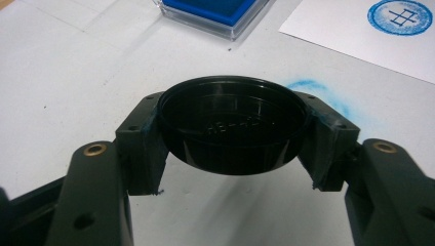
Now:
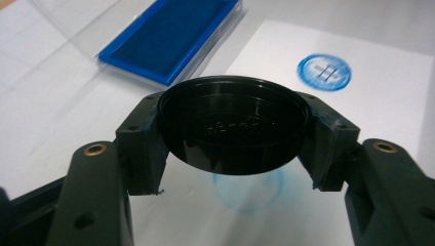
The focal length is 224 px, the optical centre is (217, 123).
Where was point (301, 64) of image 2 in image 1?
[372, 8]
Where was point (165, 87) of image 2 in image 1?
[229, 27]
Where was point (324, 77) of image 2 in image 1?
[400, 21]
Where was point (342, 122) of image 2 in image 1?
on the gripper
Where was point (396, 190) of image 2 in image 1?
on the gripper
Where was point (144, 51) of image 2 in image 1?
out of view
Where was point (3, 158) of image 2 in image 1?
[81, 87]
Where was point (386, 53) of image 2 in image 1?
out of view
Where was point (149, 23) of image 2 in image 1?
out of view
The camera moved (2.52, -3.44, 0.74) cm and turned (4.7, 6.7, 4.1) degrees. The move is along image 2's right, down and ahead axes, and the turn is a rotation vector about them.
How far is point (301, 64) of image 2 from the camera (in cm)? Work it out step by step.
Match in image 1: (372, 8)
Lens distortion: small
Corrected for the turn = (372, 8) rotated by (-4.7, -6.7, -4.1) degrees = (324, 28)
Parallax in y = 28 − 64 = -36 px
Pixels from centre = 28 − 123 = -95 px
Depth = (focal length × move down − pixels from centre × move ahead) ÷ parallax = (224 × (-3.44) − (-95) × 0.74) ÷ (-36) = (-770.56 − (-70.3)) ÷ (-36) = -700.26 ÷ (-36) = 19.5 cm
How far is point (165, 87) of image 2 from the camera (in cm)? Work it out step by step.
Match in image 1: (229, 27)
Lens distortion: small
Corrected for the turn = (229, 27) rotated by (-4.7, -6.7, -4.1) degrees = (197, 48)
Parallax in y = 48 − 87 = -39 px
Pixels from centre = 48 − 123 = -75 px
Depth = (focal length × move down − pixels from centre × move ahead) ÷ parallax = (224 × (-3.44) − (-75) × 0.74) ÷ (-39) = (-770.56 − (-55.5)) ÷ (-39) = -715.06 ÷ (-39) = 18.3 cm
